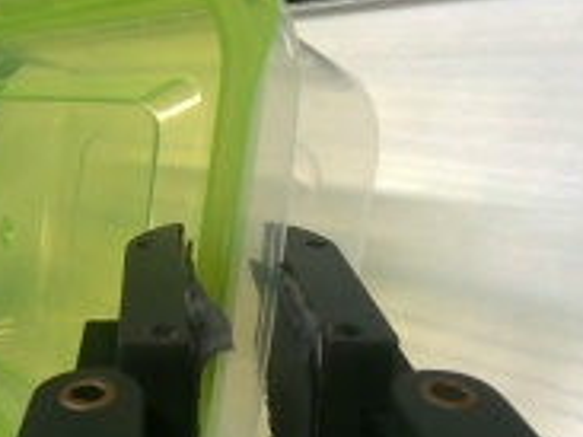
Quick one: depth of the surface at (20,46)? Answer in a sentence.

The distance from the camera to the surface at (20,46) comes out to 17.7 centimetres.

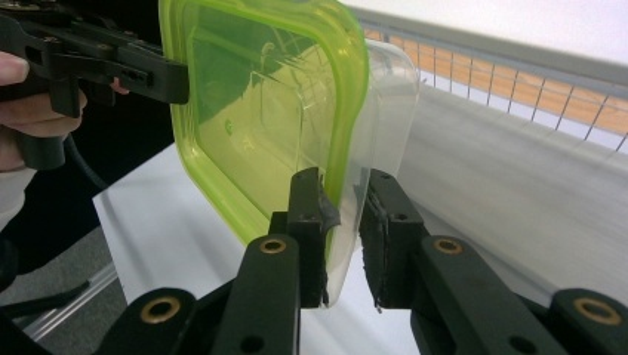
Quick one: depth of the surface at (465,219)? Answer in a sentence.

The distance from the camera to the surface at (465,219) comes out to 30.6 centimetres.

